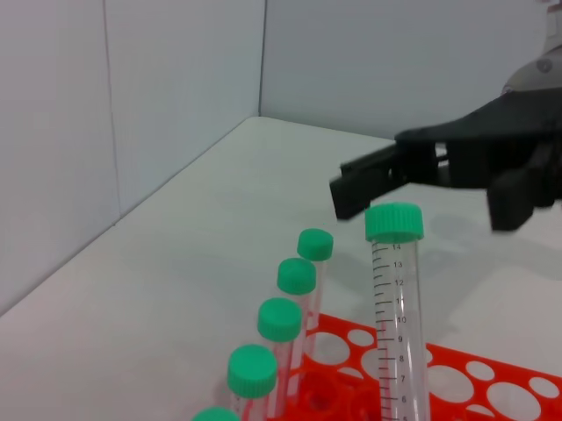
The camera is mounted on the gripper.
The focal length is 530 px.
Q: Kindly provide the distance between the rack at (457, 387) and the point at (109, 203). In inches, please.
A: 13.2in
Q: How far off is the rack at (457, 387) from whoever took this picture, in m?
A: 0.342m
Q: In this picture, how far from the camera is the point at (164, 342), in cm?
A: 38.9cm
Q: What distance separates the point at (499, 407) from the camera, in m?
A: 0.348m
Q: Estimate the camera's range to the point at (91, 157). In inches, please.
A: 18.1in
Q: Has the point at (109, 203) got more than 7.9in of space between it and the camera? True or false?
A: True
